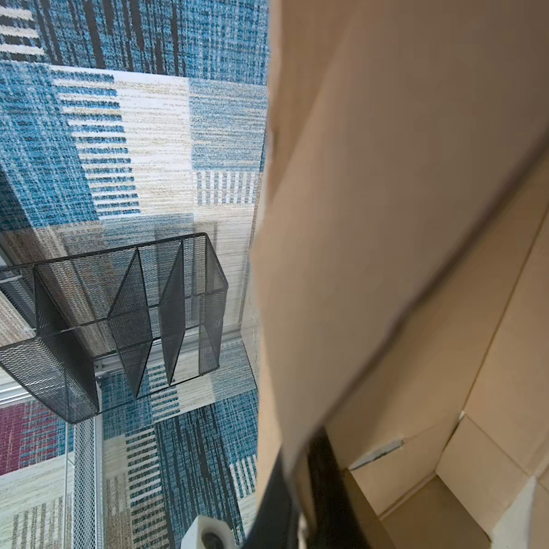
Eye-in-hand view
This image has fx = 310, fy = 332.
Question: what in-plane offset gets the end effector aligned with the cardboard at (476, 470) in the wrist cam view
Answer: 117 mm to the right; 119 mm down.

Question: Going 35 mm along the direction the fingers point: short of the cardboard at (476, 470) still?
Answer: Yes.

